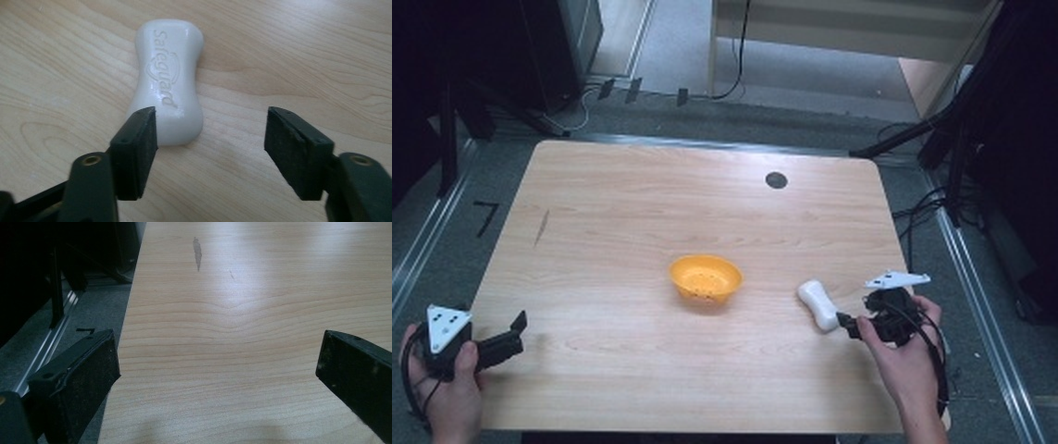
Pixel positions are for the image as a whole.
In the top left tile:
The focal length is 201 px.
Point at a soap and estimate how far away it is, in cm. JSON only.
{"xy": [169, 78], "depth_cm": 12.7}
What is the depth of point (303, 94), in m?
0.159
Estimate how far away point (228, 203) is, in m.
0.136
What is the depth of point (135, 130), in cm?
7.5
